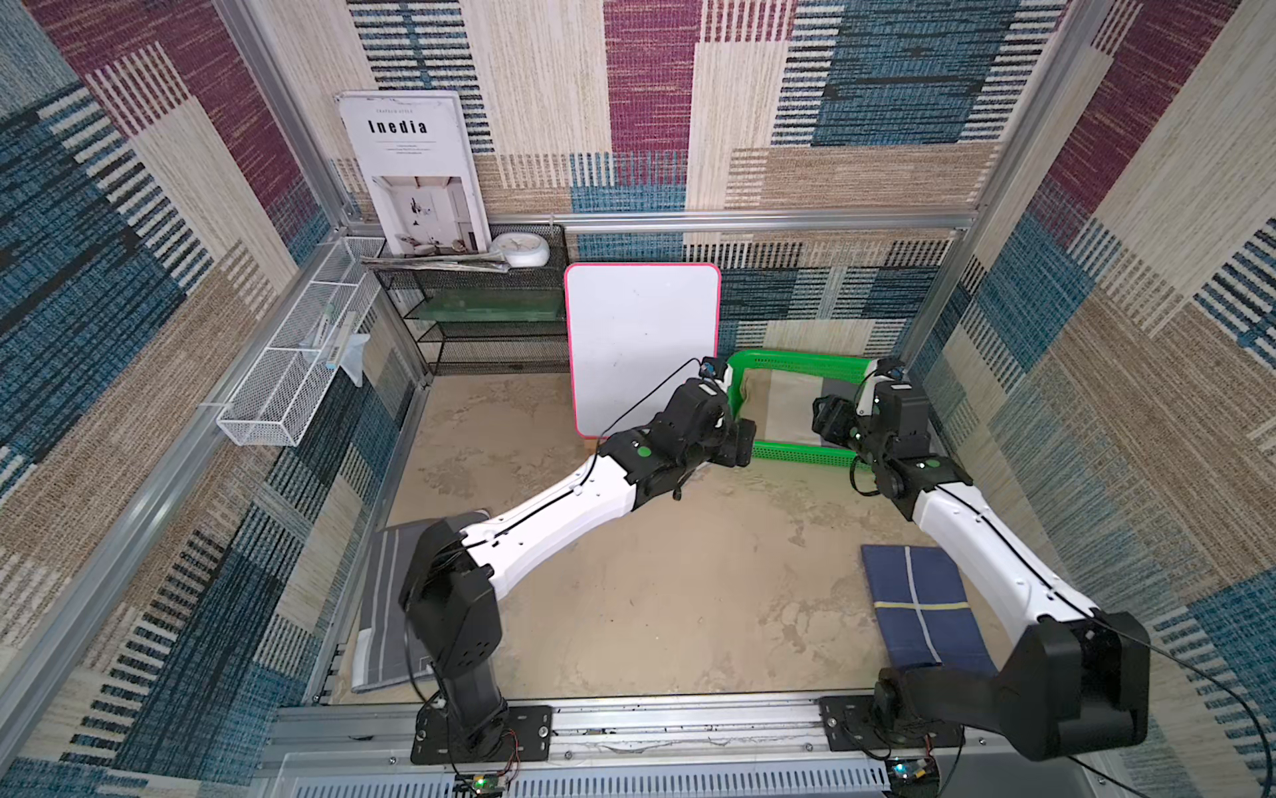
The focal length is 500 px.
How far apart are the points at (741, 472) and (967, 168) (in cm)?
69.2
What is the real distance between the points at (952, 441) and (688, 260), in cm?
69.0
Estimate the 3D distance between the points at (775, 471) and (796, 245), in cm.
46.4
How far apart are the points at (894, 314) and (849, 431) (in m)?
0.572
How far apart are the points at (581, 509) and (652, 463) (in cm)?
9.9
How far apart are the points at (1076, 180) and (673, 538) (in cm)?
86.1
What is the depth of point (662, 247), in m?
1.027
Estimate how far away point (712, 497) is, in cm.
100.8
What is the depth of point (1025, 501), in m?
0.884
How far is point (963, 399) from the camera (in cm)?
104.8
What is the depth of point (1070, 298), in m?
0.775
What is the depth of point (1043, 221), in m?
0.828
